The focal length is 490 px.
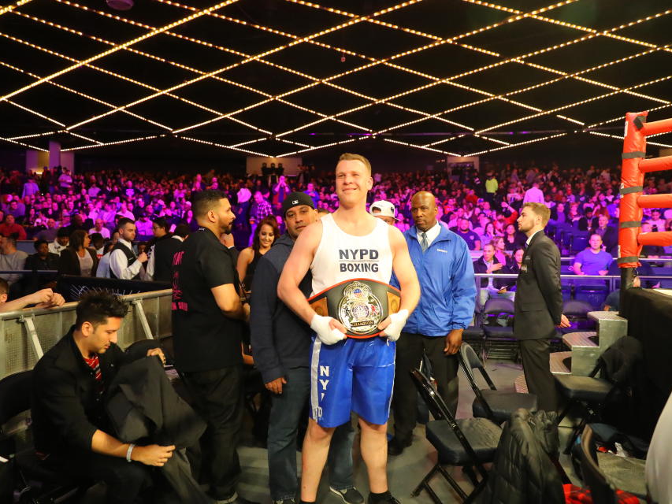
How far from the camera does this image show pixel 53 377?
2218mm

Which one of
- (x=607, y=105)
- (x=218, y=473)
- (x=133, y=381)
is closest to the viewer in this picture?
(x=133, y=381)

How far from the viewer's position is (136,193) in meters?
16.9

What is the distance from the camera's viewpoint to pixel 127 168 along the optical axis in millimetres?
23934

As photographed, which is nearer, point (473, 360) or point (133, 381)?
point (133, 381)

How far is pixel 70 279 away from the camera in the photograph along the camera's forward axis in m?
5.88

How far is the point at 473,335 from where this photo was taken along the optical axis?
616cm

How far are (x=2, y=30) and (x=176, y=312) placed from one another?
9634 mm

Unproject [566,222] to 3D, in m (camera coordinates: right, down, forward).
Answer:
(5.92, -0.76, 12.79)

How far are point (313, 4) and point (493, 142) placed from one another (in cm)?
1179

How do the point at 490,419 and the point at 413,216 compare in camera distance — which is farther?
the point at 413,216

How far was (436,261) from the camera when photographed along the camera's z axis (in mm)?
3798

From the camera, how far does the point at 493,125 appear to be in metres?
15.9

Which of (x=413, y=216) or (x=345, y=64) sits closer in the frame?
(x=413, y=216)

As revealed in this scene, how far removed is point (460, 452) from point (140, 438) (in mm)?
1612

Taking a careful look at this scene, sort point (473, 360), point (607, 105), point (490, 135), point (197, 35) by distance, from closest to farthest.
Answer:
1. point (473, 360)
2. point (197, 35)
3. point (607, 105)
4. point (490, 135)

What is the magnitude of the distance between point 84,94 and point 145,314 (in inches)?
445

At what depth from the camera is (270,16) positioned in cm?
875

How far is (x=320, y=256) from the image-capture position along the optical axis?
2.41 metres

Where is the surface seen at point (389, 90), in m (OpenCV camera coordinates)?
(1.37, -4.15, 12.60)

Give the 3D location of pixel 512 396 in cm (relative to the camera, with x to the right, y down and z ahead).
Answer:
(118, 97, 332)

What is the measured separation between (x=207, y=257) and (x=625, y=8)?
8636 millimetres

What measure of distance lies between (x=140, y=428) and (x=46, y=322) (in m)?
1.77
